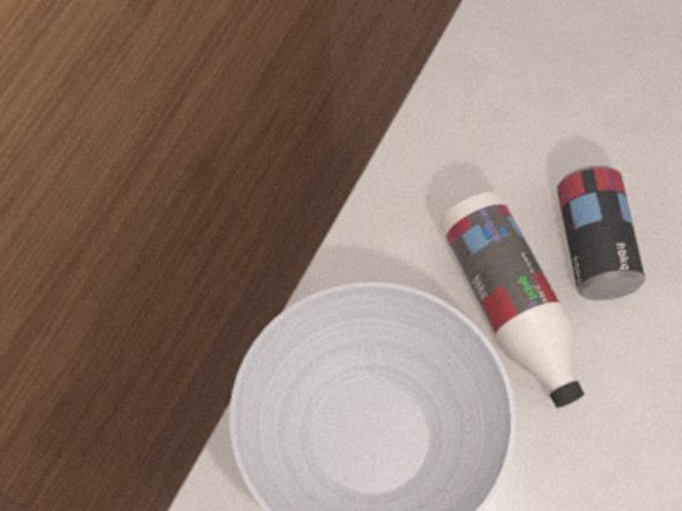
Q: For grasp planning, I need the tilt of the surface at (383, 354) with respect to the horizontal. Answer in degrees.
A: 42 degrees.
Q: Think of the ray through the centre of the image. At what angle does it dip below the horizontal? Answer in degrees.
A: 66 degrees.
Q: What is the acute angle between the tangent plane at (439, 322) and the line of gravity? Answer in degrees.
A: 34 degrees.
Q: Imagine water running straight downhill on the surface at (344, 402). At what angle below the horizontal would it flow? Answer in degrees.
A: 0 degrees.
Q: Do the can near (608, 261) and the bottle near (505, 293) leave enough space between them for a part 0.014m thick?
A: Yes.
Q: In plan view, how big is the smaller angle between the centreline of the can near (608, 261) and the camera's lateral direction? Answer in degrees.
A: 85 degrees.
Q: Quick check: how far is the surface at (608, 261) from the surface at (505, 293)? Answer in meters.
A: 0.105m.
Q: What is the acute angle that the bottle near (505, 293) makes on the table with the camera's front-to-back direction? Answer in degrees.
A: 22 degrees.
